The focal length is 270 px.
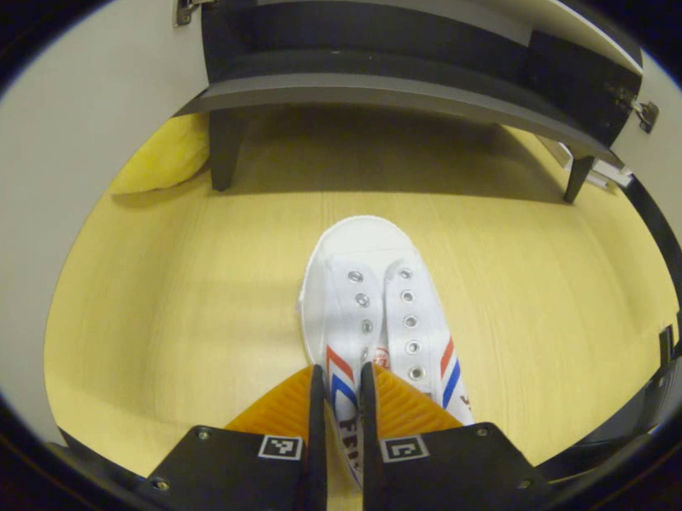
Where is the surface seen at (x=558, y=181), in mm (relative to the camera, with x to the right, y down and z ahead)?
(337, -128, 287)

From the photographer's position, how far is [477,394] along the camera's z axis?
143 mm

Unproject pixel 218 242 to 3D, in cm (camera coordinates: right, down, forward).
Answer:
(-9.7, -1.1, 19.2)

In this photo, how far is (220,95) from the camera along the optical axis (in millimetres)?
135

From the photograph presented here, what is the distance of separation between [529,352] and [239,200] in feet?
0.953

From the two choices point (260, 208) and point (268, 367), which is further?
point (260, 208)

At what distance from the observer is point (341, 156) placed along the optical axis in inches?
10.35

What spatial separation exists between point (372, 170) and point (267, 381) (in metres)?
0.232

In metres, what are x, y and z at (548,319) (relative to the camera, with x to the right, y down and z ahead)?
(0.185, 0.067, 0.175)

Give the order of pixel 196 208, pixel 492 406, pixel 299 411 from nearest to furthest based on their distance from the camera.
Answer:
1. pixel 299 411
2. pixel 492 406
3. pixel 196 208

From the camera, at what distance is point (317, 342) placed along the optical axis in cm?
13.4

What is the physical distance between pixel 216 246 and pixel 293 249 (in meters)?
0.062

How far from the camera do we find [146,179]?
20.4cm

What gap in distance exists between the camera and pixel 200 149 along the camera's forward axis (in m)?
0.211

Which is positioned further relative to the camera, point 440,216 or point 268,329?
point 440,216

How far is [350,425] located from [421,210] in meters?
0.200

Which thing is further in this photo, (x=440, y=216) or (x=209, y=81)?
(x=440, y=216)

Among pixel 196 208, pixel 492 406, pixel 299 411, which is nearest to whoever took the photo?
pixel 299 411

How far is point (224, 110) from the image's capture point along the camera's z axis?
6.60 inches

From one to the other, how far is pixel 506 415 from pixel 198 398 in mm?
220

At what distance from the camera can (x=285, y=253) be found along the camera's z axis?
0.194m

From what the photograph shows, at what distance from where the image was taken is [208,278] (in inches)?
6.92

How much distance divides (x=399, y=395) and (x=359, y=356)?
0.111 ft
